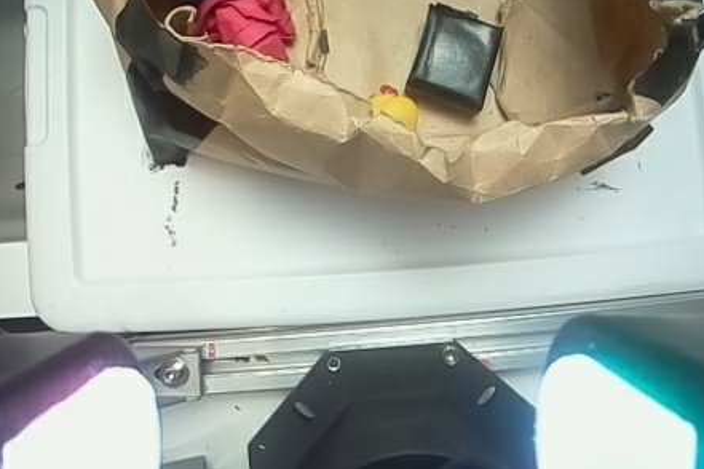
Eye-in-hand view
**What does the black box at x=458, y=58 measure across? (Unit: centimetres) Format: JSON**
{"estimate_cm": 4.1}

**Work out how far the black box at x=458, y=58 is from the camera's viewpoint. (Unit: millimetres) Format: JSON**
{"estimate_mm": 275}

